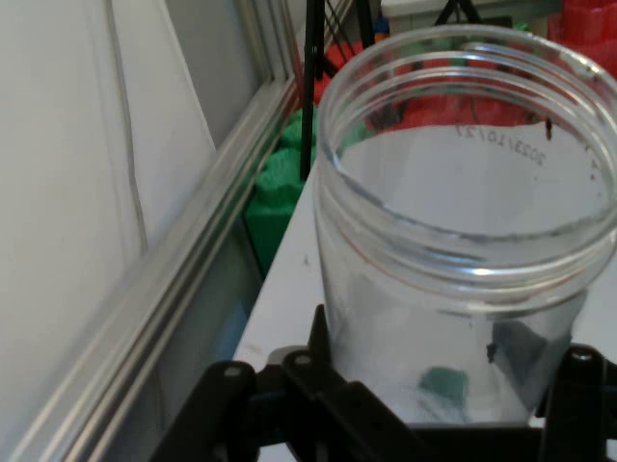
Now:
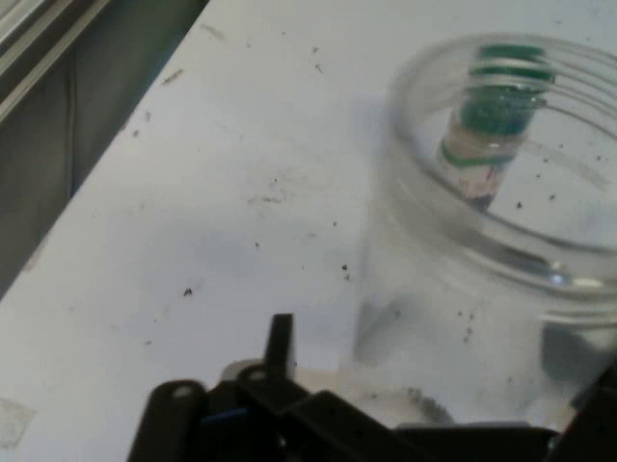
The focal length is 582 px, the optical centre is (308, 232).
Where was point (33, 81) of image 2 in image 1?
[129, 406]
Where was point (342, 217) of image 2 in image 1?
out of view
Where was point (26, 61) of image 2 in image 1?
[123, 394]
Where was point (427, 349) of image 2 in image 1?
out of view
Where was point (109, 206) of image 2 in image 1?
out of view
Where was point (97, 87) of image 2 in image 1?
[177, 374]
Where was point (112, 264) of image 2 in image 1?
out of view
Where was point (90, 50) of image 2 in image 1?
[169, 350]
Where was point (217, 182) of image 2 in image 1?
out of view
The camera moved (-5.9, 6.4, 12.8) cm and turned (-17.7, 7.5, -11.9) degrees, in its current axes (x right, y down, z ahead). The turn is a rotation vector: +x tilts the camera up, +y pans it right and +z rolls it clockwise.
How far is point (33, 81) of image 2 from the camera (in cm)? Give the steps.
Match in image 1: (129, 406)
Lens distortion: small
Corrected for the turn = (129, 406) rotated by (17.7, -7.5, 11.9) degrees = (35, 177)
Shift in y = 177 - 81 = 96 px
Pixels from centre = 177 - 232 = -55 px
Depth = (focal length * move down - pixels from centre * move ahead) / shift = (582 * 6.4 - (-55) * 12.8) / 96 = (3724.8 - (-704)) / 96 = 4428.8 / 96 = 46.1 cm
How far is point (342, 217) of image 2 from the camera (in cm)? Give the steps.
Match in image 1: out of view, so can't triangulate
Depth by eye ≈ 32.7 cm
